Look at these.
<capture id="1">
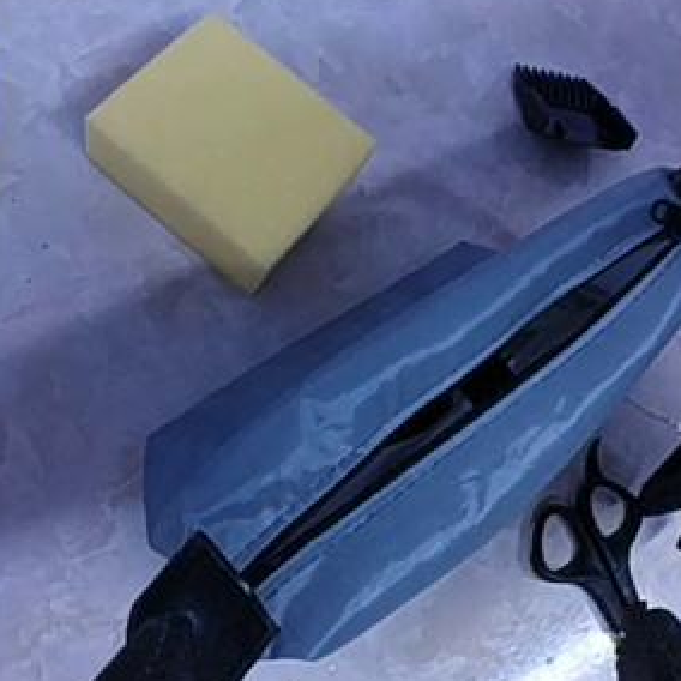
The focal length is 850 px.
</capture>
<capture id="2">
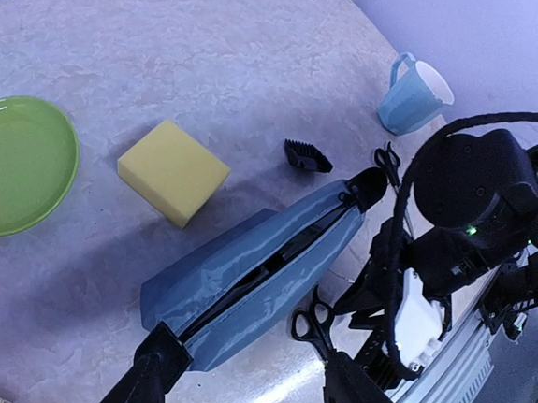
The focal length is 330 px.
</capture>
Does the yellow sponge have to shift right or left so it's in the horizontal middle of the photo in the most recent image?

right

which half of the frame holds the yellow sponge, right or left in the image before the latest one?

left

